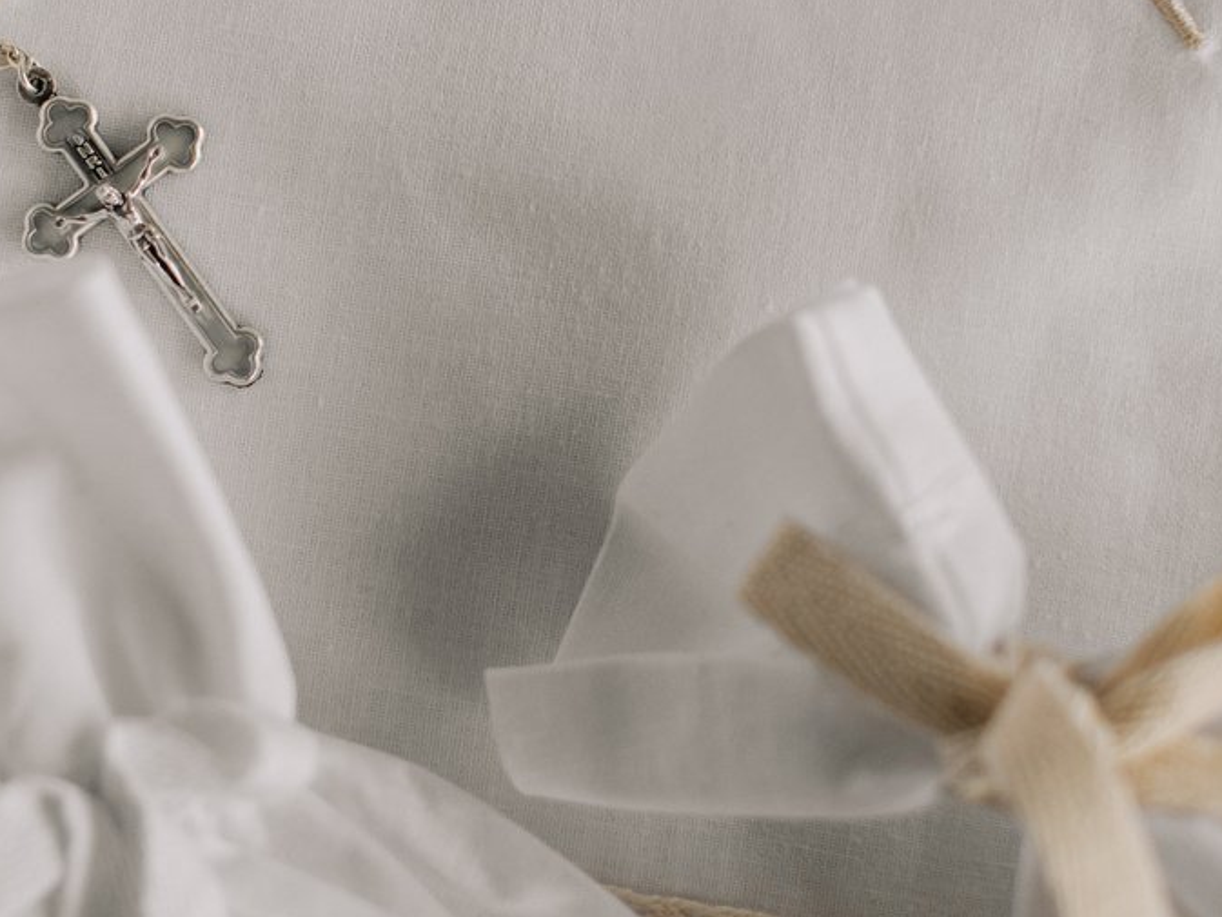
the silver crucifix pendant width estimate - 17 millimeters
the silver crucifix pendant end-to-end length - 37 millimeters
